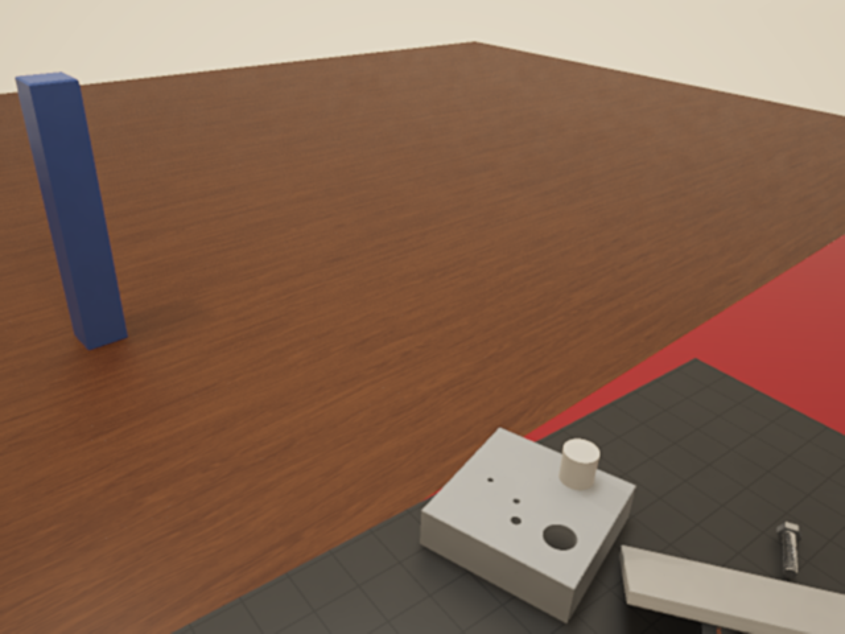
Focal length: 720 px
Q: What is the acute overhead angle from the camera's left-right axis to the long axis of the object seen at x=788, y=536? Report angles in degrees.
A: 67 degrees.
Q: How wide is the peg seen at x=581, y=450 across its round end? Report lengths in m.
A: 0.022 m.
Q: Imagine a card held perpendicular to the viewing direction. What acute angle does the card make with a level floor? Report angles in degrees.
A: 60 degrees.
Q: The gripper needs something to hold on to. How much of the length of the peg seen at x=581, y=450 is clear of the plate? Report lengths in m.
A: 0.022 m.
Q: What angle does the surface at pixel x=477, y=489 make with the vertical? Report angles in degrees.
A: 90 degrees.
